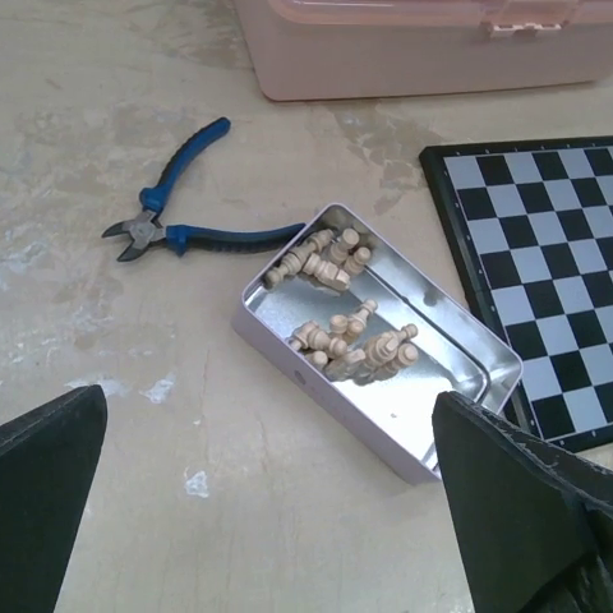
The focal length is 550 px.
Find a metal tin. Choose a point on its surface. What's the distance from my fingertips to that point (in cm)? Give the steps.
Where the fingertips would meet: pixel (268, 400), depth: about 14.8 cm
Metal tin: pixel (470, 364), depth: about 44.0 cm
Forward = object depth - fingertip depth = 44.0 - 14.8 = 29.2 cm
Right of the fingertips: about 14.7 cm
Down from the fingertips: about 2.0 cm
Total distance = sqrt(forward^2 + right^2 + down^2) = sqrt(29.2^2 + 14.7^2 + 2.0^2) = 32.8 cm
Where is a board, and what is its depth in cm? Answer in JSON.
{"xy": [594, 284], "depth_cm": 49.0}
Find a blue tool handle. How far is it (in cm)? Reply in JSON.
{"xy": [155, 194], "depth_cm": 41.1}
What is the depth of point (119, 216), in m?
0.423
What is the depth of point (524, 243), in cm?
48.7
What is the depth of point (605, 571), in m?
0.068
